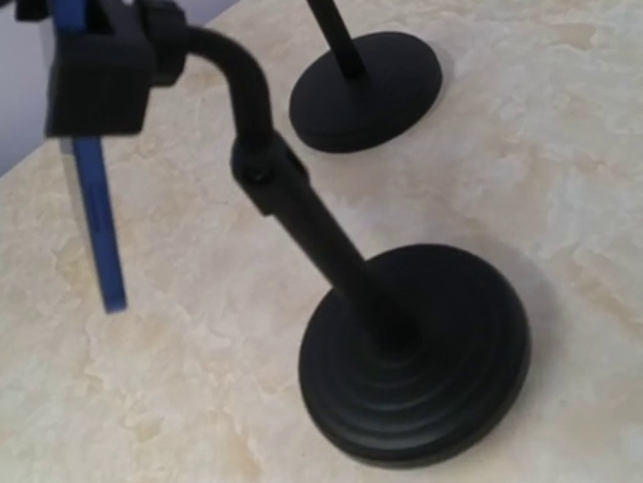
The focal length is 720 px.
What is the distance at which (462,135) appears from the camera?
448 millimetres

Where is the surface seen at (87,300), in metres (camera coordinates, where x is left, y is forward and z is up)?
(0.166, 0.498, -0.042)

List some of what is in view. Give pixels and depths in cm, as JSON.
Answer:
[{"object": "stand", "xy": [412, 346], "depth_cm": 32.9}]

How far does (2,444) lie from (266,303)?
0.667ft

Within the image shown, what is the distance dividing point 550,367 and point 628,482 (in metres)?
0.067

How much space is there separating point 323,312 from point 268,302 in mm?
68

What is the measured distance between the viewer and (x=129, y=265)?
0.503 meters

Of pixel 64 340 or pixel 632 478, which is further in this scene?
pixel 64 340

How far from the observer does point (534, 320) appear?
34.7 cm

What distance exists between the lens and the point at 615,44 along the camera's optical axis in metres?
0.442

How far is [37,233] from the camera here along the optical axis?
0.582 m

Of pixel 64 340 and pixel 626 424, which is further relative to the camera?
pixel 64 340

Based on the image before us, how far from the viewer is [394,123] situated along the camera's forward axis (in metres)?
0.470

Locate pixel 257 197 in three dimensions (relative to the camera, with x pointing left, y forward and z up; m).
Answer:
(0.022, 0.241, 0.015)

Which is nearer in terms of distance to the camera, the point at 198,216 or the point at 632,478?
the point at 632,478

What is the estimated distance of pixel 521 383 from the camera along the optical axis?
1.030ft

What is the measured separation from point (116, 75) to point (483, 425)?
0.216 meters

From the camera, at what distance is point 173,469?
0.378 metres
